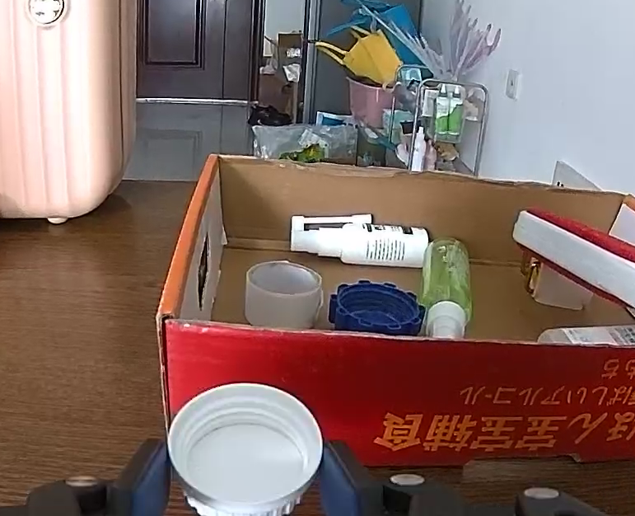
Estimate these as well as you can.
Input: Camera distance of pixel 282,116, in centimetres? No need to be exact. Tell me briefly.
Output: The range from the camera to pixel 282,116 is 377 cm.
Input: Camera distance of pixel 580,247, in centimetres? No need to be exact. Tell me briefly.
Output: The range from the camera to pixel 580,247 is 33 cm.
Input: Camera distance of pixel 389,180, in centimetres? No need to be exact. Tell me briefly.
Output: The range from the camera to pixel 389,180 is 44 cm.
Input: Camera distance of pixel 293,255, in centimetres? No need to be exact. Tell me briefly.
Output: The range from the camera to pixel 293,255 is 45 cm.
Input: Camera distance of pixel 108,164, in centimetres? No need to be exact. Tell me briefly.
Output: The range from the camera to pixel 108,164 is 45 cm.
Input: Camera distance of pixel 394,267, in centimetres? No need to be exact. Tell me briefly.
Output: The range from the camera to pixel 394,267 is 44 cm.
